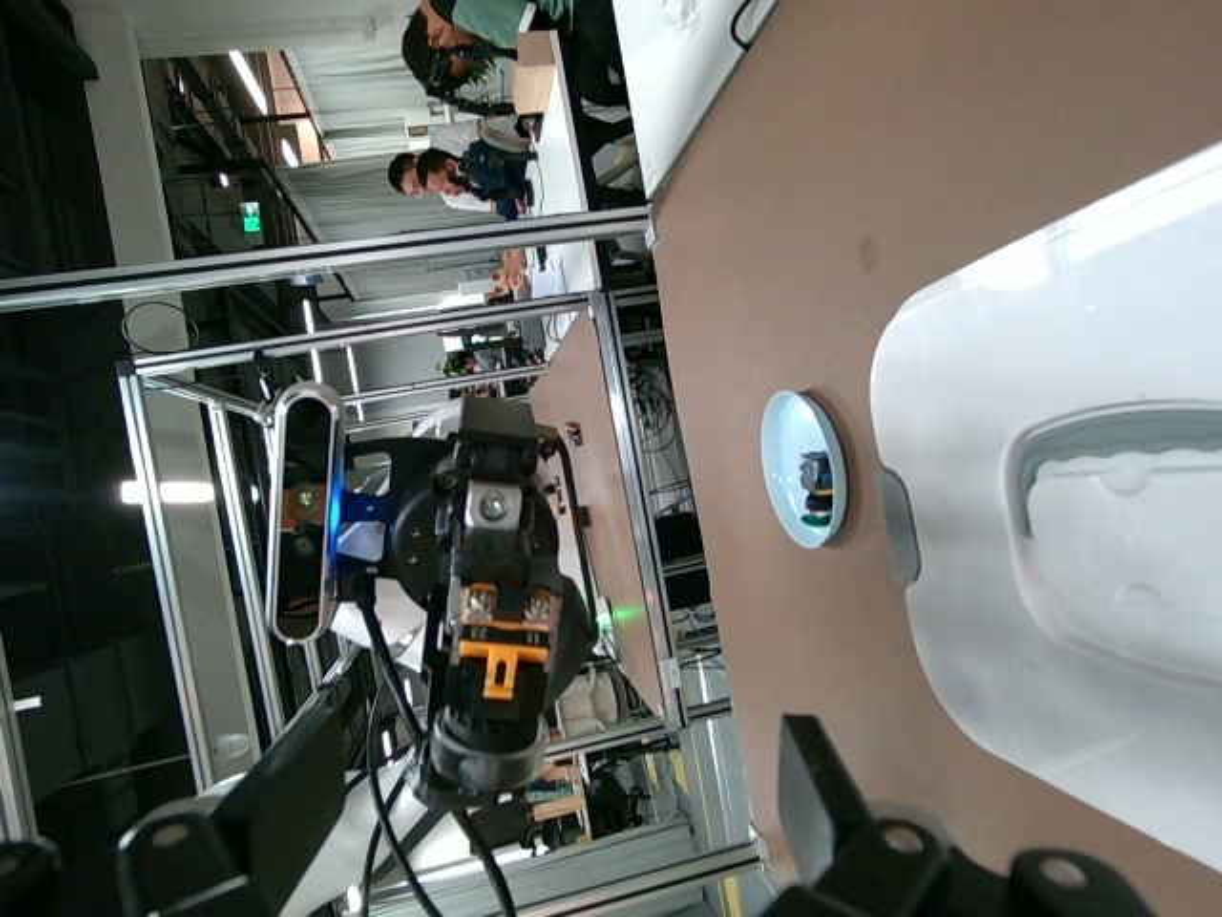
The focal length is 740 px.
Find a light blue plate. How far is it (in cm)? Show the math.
Location: (795, 428)
Edges: (789, 393), (819, 545)
Size in pixels = √((819 − 789)² + (545 − 393)²) = 155 px
True size ≈ 18.0 cm
Depth = focal length × true size / size in pixels = 740 × 18.0 / 155 = 85.9 cm
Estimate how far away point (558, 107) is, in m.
2.19
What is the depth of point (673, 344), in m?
1.35
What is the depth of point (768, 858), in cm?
131.6
